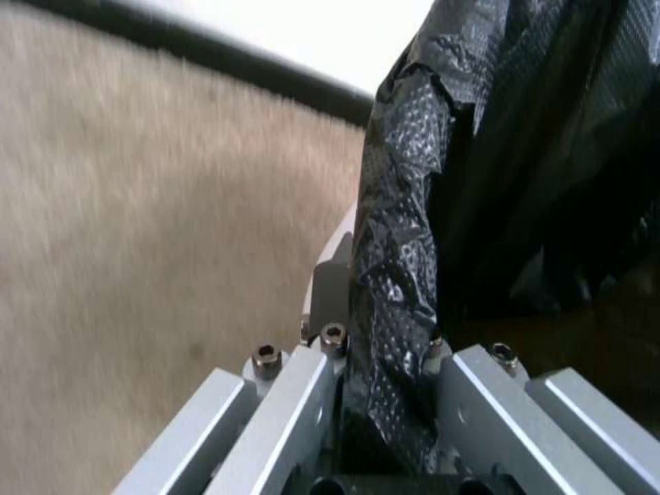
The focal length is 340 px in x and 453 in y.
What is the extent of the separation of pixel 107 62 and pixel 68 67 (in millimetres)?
44

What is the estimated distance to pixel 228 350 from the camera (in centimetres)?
39.4

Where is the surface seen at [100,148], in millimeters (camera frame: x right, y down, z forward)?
(-287, -90, 415)

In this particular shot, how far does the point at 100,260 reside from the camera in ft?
1.237

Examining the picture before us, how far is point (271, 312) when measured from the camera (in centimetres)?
42.8

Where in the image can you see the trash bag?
(399, 274)

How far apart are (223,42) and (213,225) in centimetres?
19.7

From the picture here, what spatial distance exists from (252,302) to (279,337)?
4.7 centimetres

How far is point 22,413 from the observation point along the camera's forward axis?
12.23 inches

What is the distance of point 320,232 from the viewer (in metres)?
0.489

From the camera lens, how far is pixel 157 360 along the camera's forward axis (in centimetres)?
36.6

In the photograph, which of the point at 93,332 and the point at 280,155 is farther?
the point at 280,155

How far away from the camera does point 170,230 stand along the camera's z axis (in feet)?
1.366

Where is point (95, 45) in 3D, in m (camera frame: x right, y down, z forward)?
(-0.319, -0.204, 0.452)

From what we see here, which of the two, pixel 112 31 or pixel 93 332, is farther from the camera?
pixel 112 31

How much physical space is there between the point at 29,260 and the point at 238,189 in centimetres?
23.3

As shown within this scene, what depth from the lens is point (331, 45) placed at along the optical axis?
1.537 feet
